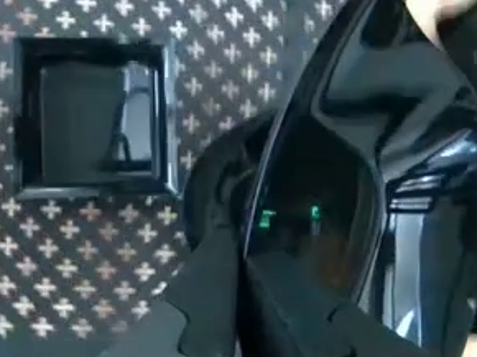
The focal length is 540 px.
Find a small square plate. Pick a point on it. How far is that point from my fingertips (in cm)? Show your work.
Where the fingertips would meet: pixel (243, 261), depth ~ 11.0 cm
Small square plate: pixel (94, 81), depth ~ 21.5 cm
Forward = object depth - fingertip depth = 21.5 - 11.0 = 10.5 cm
Right of the fingertips ~ -5.0 cm
Down from the fingertips ~ -5.4 cm
Distance = sqrt(forward**2 + right**2 + down**2) = sqrt(10.5**2 + (-5.0)**2 + (-5.4)**2) = 12.8 cm
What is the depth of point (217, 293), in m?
0.076
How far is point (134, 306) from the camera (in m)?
0.221
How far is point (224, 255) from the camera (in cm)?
9.2
